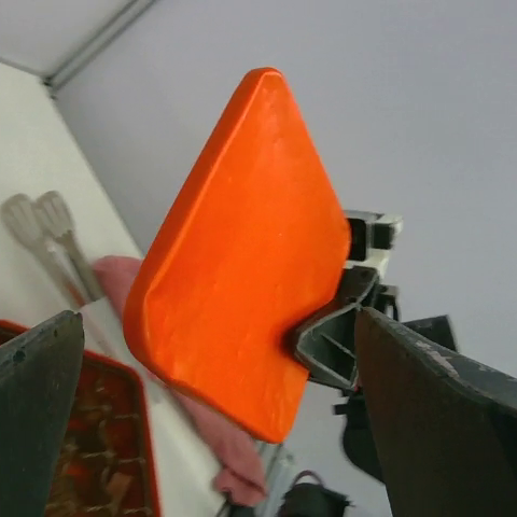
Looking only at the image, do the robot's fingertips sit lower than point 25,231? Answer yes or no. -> Yes
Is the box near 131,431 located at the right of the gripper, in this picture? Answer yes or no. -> No
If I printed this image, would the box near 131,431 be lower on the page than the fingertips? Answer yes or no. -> Yes
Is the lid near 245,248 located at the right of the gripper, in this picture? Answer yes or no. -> Yes
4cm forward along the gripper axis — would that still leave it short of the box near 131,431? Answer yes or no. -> Yes
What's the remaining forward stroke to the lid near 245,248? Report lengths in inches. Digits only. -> 4
